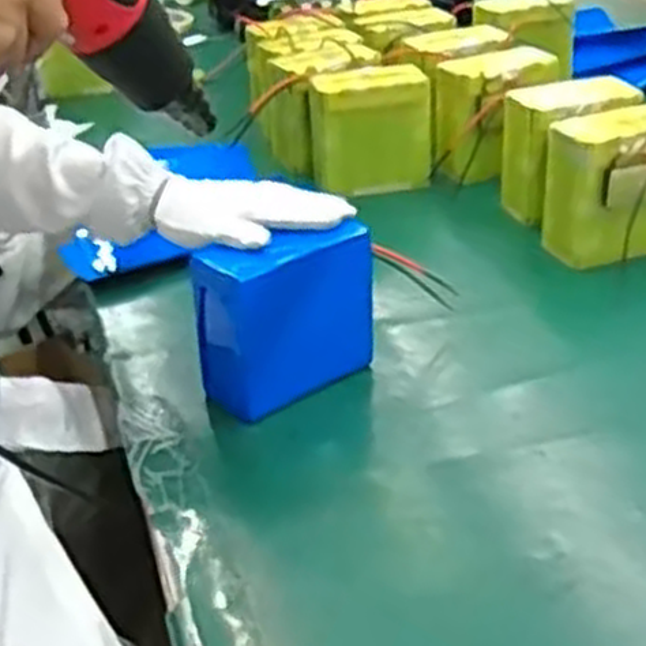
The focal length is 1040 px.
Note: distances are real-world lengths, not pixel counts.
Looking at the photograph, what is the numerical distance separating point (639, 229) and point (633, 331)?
5.13 inches

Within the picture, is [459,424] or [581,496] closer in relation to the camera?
[581,496]

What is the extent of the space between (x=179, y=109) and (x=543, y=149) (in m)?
0.589

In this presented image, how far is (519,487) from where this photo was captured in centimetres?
82.6

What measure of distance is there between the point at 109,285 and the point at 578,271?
506 mm

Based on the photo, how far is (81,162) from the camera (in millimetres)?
952

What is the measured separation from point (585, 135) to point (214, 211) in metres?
0.439

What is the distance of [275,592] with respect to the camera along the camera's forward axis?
2.361 ft

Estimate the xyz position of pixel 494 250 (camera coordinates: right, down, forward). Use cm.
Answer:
(19.5, -8.3, 119.7)

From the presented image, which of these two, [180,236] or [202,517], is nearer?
[202,517]

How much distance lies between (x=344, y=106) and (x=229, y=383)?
53.1 centimetres

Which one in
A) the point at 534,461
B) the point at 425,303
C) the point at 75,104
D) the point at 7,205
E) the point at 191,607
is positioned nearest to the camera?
the point at 191,607

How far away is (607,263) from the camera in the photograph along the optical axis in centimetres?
112.8

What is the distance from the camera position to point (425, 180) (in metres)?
1.365

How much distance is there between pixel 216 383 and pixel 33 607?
26.4cm

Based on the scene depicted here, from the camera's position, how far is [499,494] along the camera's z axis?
0.815 metres

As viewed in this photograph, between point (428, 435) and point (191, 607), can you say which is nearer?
point (191, 607)

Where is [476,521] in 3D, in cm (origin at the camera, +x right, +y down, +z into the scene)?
(11.4, 14.8, 78.6)

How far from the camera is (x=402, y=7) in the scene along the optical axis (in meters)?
1.669

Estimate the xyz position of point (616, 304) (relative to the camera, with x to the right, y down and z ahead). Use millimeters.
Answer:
(307, -20, 1104)

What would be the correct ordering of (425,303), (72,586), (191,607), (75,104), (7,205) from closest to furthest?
(191,607), (72,586), (7,205), (425,303), (75,104)

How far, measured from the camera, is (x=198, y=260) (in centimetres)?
87.6

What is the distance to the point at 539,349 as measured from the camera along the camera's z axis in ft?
3.507
